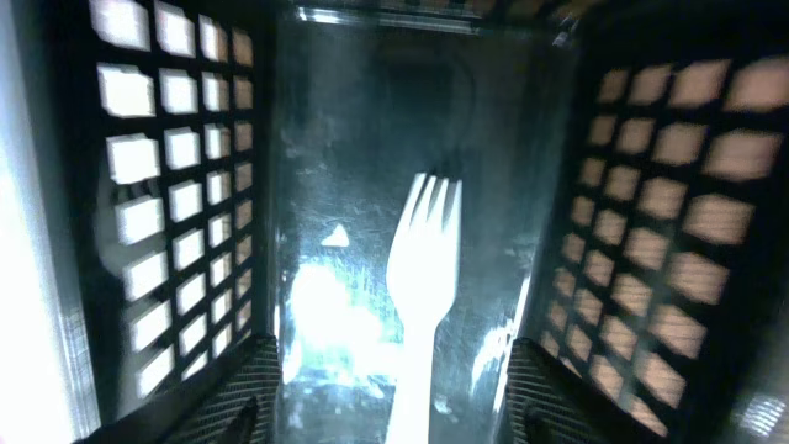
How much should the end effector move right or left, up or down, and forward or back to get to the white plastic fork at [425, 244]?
1.3 cm to the right; 0.1 cm up; 6.1 cm forward
